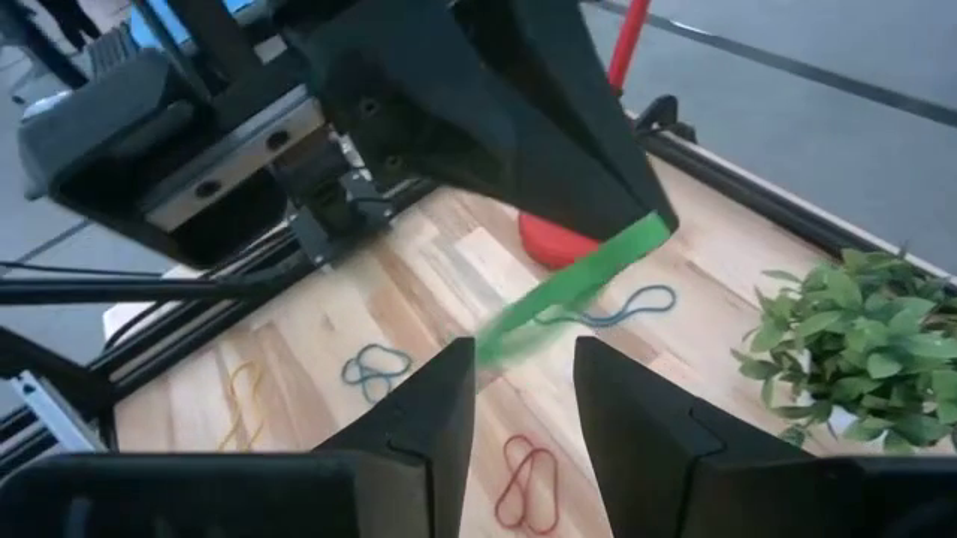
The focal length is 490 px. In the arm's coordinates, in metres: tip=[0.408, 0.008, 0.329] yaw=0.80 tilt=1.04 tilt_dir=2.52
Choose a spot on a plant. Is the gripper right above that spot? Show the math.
Plant: at (856, 334)
Where the gripper would land: below the picture
Error right in the picture ~ 0.165 m
Error up in the picture ~ 0.090 m
Picture right, in the arm's axes = (cos(yaw), sin(yaw)) = (cos(0.80), sin(0.80)) = (0.697, 0.717)
Picture up, in the arm's axes = (-sin(yaw), cos(yaw)) = (-0.717, 0.697)
Move = error right * picture right + error up * picture up = 0.165 * (0.697, 0.717) + 0.090 * (-0.717, 0.697) = (0.050, 0.181) m
New position = tip + move = (0.408, 0.008) + (0.050, 0.181) = (0.458, 0.189) m
Distance to move = sqrt(0.050**2 + 0.181**2) = 0.188 m
Lined up (within 0.02 m)? 0.188 >= 0.02, so no
